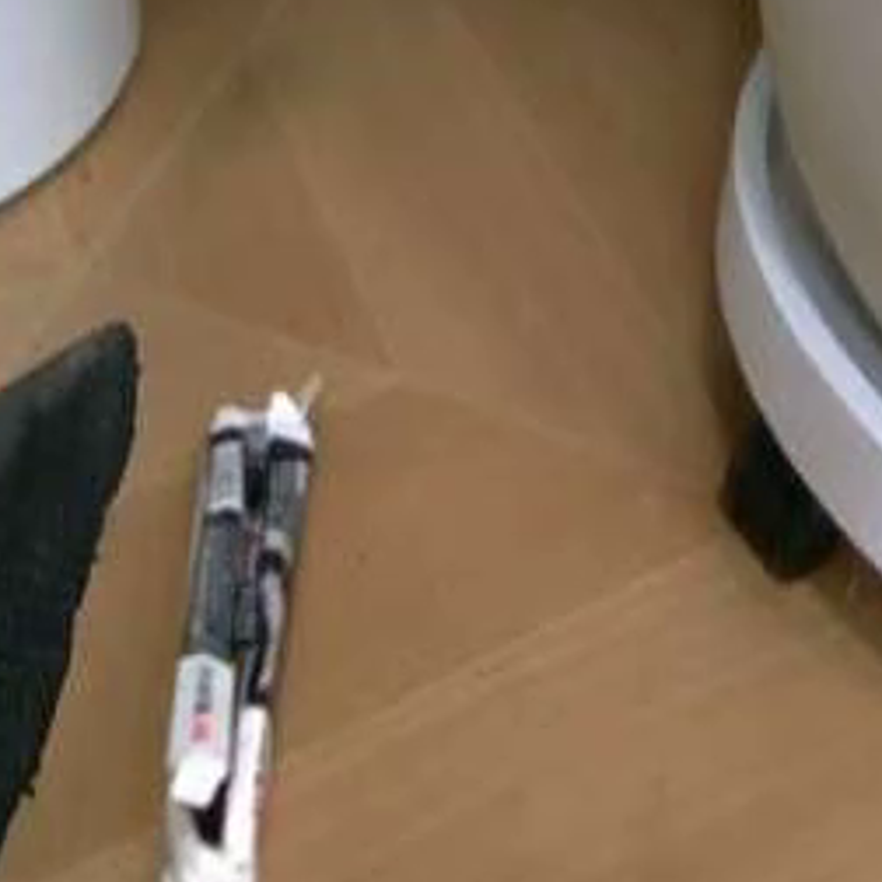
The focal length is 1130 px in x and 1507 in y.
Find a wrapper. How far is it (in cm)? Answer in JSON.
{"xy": [232, 652], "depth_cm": 46.5}
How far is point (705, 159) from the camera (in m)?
0.71
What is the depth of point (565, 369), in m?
0.61
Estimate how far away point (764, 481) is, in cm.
53.5
